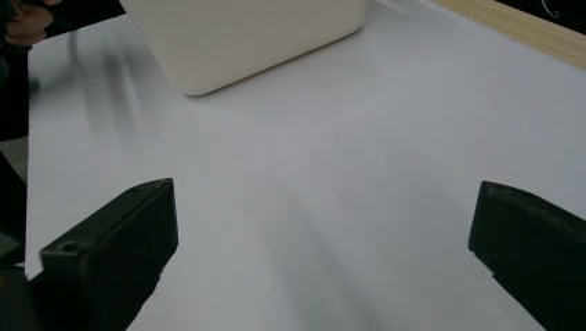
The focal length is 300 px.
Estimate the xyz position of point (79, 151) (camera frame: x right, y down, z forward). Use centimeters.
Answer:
(-21.4, -1.4, 29.9)

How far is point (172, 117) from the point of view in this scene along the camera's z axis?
1.027 feet

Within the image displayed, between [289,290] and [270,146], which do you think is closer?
[289,290]

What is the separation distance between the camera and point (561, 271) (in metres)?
0.063

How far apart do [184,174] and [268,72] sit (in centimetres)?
15.3

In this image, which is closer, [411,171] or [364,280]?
[364,280]

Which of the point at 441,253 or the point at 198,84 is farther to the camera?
the point at 198,84

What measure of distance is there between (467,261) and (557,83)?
0.208 metres

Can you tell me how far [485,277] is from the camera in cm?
18.1

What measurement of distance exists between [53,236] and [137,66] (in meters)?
0.231

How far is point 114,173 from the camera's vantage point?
0.276 meters

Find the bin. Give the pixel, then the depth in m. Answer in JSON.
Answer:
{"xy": [242, 37], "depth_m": 0.292}

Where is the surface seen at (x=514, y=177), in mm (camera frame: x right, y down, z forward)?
(165, 9, 222)

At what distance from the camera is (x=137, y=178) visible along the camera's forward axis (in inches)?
10.57

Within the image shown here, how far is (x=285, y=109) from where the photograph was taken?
0.298 metres

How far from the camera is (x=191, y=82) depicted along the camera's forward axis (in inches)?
11.93

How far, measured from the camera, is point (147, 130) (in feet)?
1.004

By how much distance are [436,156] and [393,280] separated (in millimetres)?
110
